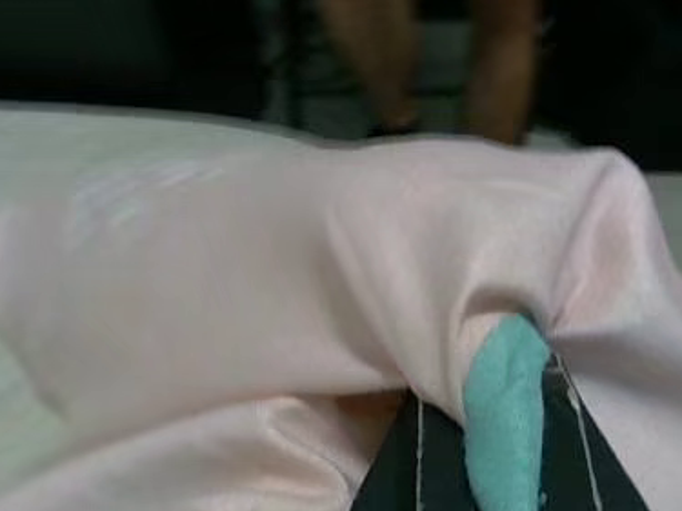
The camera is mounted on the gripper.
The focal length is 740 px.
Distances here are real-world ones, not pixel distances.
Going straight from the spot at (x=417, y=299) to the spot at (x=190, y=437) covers 4.1cm.
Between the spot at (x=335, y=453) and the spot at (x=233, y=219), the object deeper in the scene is the spot at (x=233, y=219).
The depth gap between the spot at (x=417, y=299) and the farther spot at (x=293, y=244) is 2.2cm.
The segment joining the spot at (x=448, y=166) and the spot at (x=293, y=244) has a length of 2.7cm.
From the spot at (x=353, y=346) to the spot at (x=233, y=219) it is 4.0cm.
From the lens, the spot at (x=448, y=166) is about 11.6cm away.
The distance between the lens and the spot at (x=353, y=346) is 10.3cm.
